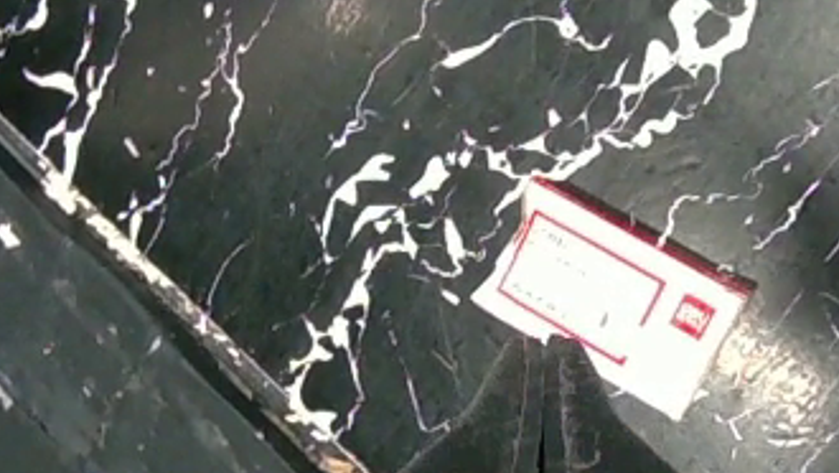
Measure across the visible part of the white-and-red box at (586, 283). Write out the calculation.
Real size ≈ 6.3 cm
Edges: (511, 244), (715, 352)
Size in pixels = √((715 - 511)² + (352 - 244)²) = 231 px
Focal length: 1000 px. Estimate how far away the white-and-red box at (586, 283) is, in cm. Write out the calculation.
Depth = focal length × real size / size in pixels = 1000 × 6.3 / 231 = 27.3 cm
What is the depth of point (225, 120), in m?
0.319
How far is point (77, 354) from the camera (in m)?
0.351
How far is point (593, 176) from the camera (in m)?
0.282
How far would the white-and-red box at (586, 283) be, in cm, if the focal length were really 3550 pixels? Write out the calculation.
Depth = focal length × real size / size in pixels = 3550 × 6.3 / 231 = 96.8 cm
